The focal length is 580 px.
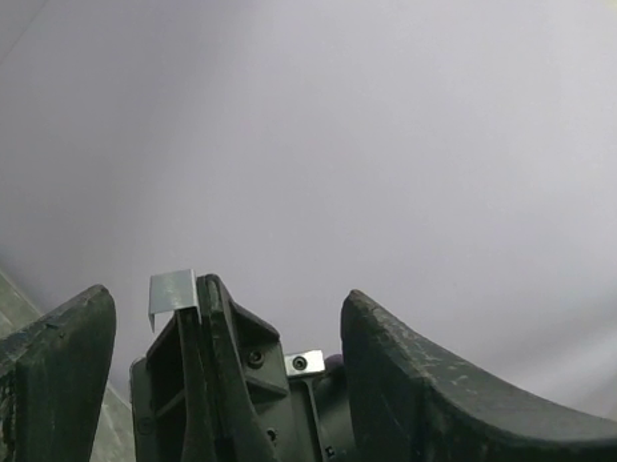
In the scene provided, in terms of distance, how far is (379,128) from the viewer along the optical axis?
799 millimetres

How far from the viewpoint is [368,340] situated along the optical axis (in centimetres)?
11.3

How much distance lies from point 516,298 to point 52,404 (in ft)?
2.599

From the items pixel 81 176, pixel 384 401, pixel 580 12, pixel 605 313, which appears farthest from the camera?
pixel 81 176

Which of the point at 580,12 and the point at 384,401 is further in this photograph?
the point at 580,12

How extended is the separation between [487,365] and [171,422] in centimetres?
70.5

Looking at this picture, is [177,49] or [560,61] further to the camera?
[177,49]

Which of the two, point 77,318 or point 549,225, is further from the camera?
point 549,225

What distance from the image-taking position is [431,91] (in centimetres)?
78.4

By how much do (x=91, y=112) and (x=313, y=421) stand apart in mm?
742

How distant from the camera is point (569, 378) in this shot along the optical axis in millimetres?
825

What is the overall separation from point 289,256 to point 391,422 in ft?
2.450

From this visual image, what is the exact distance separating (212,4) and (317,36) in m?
0.157

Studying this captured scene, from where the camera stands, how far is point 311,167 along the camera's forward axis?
0.817 metres

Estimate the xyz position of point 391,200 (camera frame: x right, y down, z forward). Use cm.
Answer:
(11.2, -4.2, 81.3)

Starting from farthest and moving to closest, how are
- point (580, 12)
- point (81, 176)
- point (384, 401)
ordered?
point (81, 176) → point (580, 12) → point (384, 401)

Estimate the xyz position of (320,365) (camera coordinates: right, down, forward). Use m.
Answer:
(0.004, 0.055, 0.238)

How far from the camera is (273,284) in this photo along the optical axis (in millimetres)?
850

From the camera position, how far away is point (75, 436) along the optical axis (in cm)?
11.0

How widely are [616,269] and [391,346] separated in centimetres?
79.5

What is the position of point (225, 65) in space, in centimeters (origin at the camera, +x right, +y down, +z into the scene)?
(-11.8, -23.5, 80.8)

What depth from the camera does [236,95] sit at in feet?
2.669

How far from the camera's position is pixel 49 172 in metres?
0.864
